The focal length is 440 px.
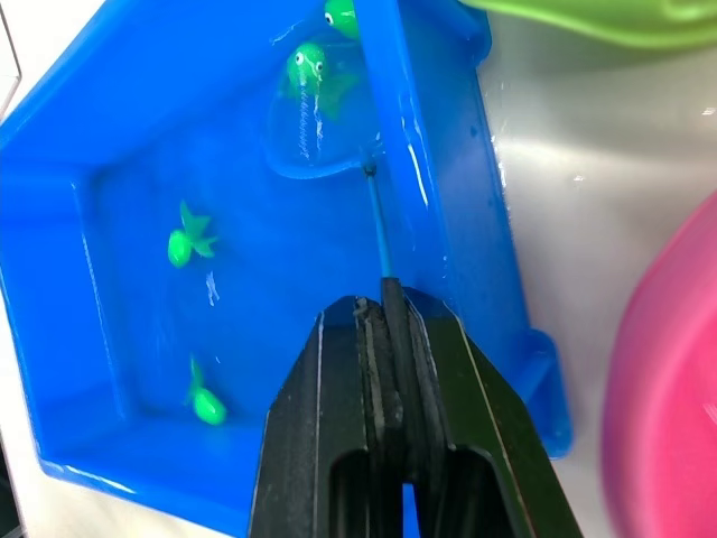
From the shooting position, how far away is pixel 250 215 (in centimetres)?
20.5

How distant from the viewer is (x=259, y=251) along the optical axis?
20.5cm

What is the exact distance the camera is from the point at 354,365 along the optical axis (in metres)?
0.065

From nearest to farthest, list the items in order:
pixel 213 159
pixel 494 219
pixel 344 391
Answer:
pixel 344 391 < pixel 494 219 < pixel 213 159

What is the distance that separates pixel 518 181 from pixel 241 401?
0.174 m

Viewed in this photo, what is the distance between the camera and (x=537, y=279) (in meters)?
0.150

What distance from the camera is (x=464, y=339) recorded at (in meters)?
0.070

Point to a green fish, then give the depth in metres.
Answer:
[303,70], 0.165 metres

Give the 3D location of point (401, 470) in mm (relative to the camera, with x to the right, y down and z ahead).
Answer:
(6, 29, 61)

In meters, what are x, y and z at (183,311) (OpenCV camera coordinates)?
(-0.103, 0.027, 0.257)

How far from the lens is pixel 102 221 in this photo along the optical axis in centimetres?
28.9

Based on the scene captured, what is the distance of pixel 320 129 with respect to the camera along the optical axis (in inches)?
6.55

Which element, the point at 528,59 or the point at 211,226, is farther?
the point at 211,226

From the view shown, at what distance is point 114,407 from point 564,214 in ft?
0.924

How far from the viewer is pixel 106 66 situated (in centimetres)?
17.4

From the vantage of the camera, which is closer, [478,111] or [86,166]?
[478,111]

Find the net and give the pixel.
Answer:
[319, 136]

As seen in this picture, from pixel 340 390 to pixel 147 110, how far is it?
0.654 feet
